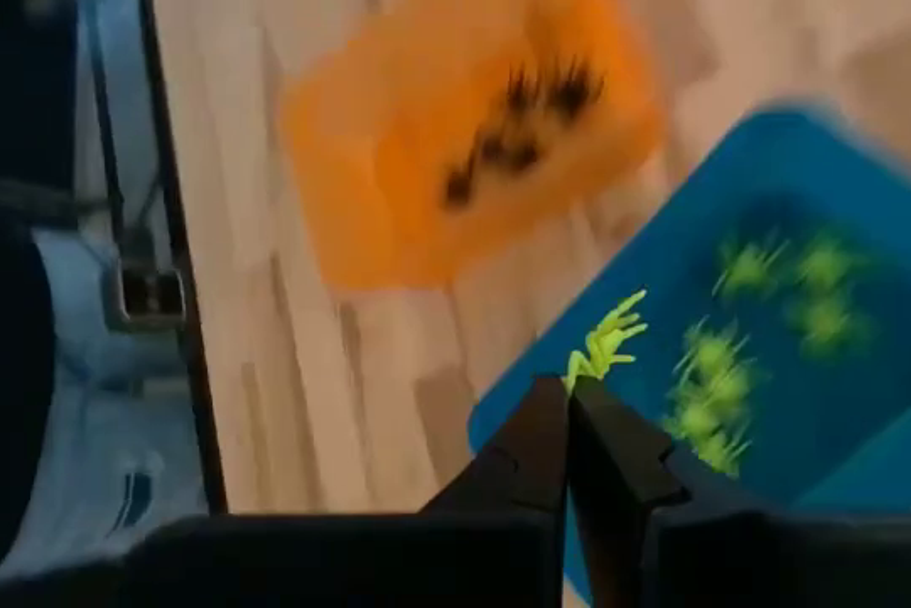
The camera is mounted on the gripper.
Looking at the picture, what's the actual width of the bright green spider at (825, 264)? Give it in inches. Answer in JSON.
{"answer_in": 0.8}

